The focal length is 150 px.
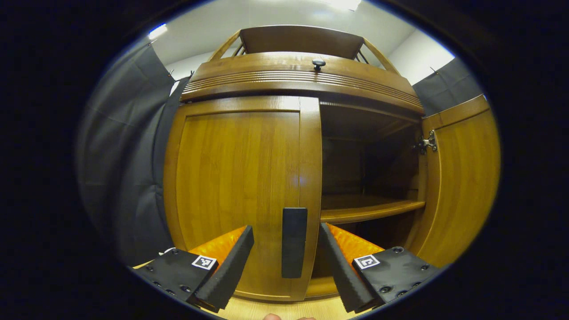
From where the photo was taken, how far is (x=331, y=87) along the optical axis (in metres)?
0.219

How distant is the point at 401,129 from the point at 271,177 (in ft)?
1.287

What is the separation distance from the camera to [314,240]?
18.8 cm

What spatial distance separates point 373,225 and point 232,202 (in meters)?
0.521

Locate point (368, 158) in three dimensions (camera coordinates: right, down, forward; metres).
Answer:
(0.356, -0.019, 0.521)

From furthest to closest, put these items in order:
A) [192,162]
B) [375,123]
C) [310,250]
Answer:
[375,123] > [192,162] > [310,250]

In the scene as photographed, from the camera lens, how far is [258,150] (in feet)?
0.701

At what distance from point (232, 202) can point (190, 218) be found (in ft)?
0.327

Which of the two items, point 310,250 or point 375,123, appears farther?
point 375,123

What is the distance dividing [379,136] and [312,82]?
13.82 inches

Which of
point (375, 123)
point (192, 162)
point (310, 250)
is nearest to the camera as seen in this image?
point (310, 250)

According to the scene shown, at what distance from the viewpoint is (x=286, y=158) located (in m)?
0.211

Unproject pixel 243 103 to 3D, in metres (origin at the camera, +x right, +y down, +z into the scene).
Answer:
(-0.070, -0.116, 0.222)

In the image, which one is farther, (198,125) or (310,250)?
(198,125)

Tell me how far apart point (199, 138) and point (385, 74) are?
1.512 ft

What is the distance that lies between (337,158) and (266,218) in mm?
444

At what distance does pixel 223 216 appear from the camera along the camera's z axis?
202 millimetres

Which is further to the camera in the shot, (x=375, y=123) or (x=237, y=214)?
(x=375, y=123)

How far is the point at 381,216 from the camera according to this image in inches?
8.14

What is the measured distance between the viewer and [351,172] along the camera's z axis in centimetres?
55.6

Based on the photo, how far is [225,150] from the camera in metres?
0.214

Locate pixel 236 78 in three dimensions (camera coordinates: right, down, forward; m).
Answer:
(-0.095, -0.193, 0.228)

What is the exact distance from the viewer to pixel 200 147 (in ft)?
0.703
